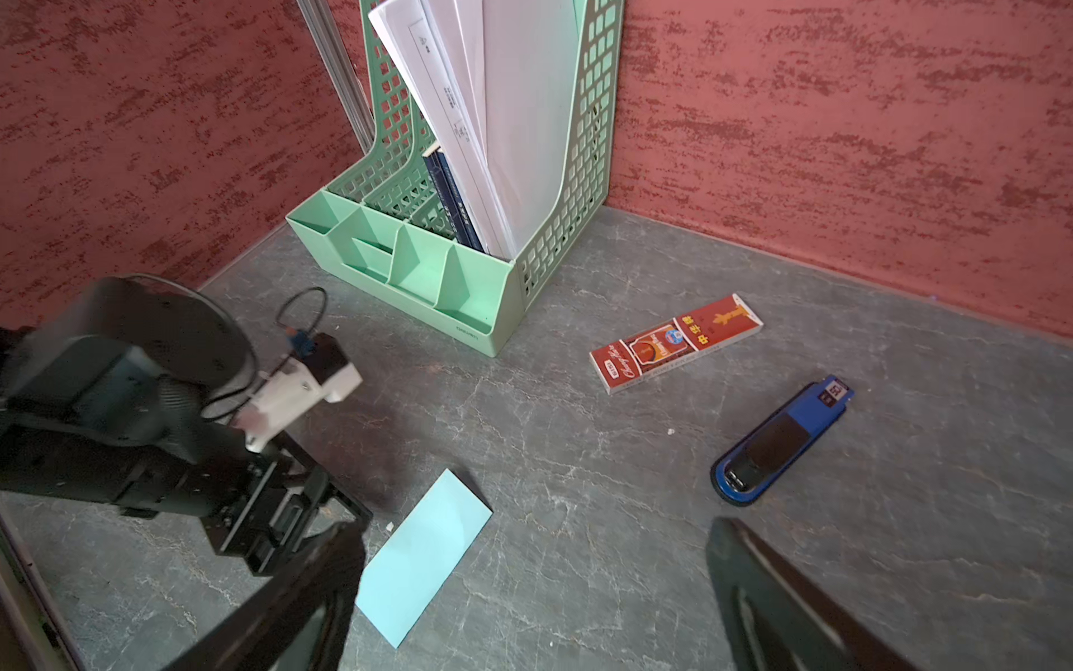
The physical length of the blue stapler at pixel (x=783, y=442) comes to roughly 15.5 centimeters.
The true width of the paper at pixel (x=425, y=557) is 6.3 centimeters.
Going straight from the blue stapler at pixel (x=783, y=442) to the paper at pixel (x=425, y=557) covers 32.2 centimeters.
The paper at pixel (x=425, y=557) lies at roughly 33.6 centimeters from the camera.
